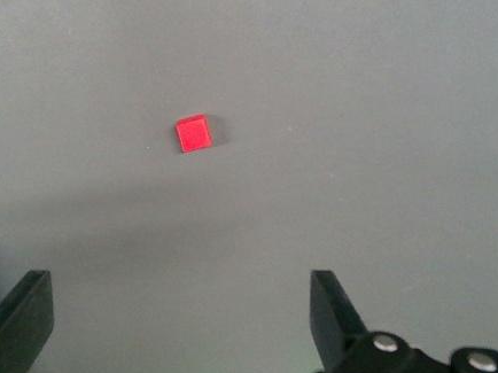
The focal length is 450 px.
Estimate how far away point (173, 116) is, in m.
0.587
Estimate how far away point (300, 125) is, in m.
0.589
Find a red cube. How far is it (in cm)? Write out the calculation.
Location: (194, 134)
Endpoints: (189, 117), (197, 148)
Apparent size = sqrt((197 - 189)^2 + (148 - 117)^2) = 32 px
Physical size: about 4.2 cm
Depth = focal length * physical size / apparent size = 450 * 4.2 / 32 = 59.1 cm
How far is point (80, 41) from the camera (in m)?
0.568
